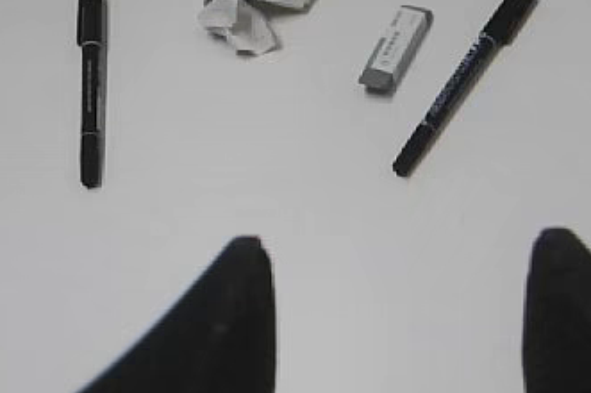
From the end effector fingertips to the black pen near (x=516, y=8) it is 0.347 m.
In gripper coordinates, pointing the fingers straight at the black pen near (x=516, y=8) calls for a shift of 0.066 m right and 0.062 m down.
